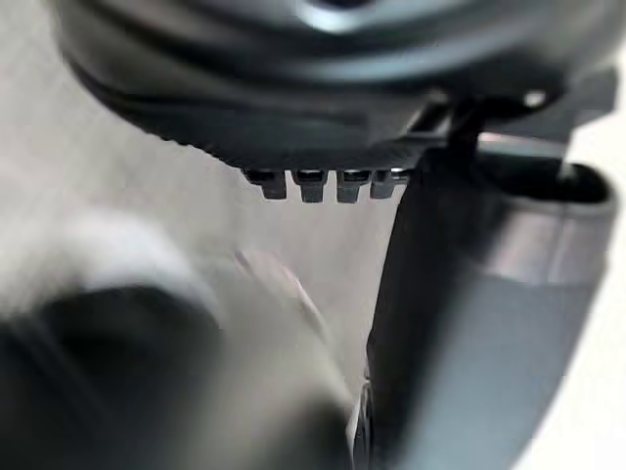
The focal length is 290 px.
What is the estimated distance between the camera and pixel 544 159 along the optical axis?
45mm

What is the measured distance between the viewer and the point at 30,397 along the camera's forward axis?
99 millimetres

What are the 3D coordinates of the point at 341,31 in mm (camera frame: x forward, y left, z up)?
(39, -2, 29)

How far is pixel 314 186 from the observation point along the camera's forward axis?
0.377ft

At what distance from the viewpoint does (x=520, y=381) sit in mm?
47

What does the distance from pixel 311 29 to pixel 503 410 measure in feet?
0.21

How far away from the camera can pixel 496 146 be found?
0.04 m

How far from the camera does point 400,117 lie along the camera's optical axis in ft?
0.16

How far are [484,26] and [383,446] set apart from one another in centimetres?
7.8

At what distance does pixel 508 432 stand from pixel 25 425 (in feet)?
0.47

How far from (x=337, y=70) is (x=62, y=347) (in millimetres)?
145

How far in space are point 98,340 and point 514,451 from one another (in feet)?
0.49

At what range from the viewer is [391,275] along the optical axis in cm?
5.8

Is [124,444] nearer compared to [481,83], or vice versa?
[481,83]

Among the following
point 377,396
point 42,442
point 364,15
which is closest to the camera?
point 364,15

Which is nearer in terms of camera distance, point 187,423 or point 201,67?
point 201,67

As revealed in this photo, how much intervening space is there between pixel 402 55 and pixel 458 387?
5.2 cm

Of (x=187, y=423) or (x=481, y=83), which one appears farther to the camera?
(x=187, y=423)

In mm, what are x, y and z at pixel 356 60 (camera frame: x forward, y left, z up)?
(41, -4, 27)

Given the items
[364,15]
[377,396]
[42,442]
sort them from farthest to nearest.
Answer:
1. [42,442]
2. [377,396]
3. [364,15]

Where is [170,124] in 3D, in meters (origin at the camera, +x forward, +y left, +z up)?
(0.055, 0.030, 0.023)

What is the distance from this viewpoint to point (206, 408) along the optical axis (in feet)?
0.40

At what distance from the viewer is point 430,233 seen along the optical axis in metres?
0.05
